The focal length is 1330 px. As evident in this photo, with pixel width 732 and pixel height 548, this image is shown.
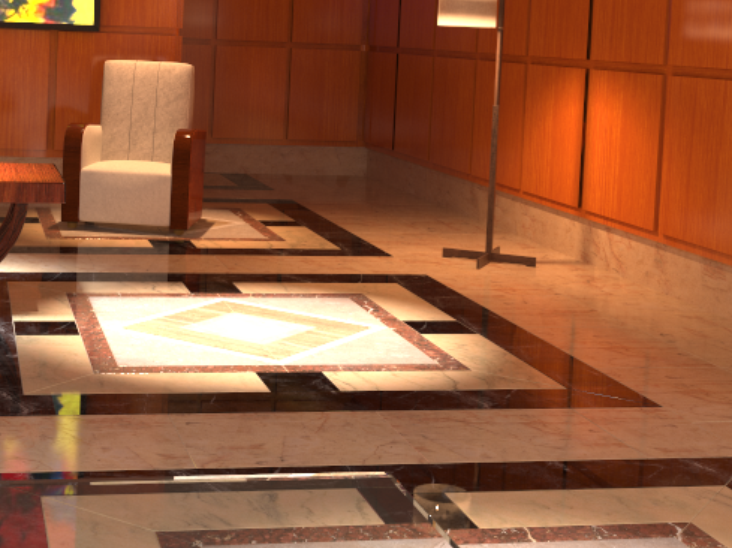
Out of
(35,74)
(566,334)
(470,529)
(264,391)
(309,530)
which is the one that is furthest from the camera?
(35,74)

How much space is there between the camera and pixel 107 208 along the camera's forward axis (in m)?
7.42

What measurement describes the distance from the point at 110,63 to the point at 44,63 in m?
0.57

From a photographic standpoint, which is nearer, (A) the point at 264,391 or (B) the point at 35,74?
(A) the point at 264,391

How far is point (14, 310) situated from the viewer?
17.5 feet

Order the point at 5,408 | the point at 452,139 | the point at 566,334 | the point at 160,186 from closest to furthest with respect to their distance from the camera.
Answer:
the point at 5,408
the point at 566,334
the point at 160,186
the point at 452,139

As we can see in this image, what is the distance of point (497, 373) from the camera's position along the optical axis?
4.86 metres

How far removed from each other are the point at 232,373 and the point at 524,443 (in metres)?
1.08

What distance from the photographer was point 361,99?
1101 centimetres

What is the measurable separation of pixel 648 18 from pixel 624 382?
7.86ft

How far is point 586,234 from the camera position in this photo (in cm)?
738

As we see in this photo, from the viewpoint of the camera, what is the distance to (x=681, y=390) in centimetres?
481

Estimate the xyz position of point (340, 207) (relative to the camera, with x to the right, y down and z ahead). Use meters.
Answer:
(-0.17, -0.45, 9.07)

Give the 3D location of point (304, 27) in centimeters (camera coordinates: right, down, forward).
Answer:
(-49, -200, 1073)

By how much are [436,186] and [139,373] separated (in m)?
5.29

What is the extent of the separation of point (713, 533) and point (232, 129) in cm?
772

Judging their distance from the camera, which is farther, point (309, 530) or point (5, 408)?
point (5, 408)

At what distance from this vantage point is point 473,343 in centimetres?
530

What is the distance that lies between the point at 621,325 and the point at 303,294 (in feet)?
4.52

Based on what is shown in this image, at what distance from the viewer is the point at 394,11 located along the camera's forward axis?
33.6 ft

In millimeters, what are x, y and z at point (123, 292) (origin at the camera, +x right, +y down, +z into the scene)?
(-1066, 87, 5825)

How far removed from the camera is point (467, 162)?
8.85 metres

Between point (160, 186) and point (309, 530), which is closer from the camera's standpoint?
point (309, 530)
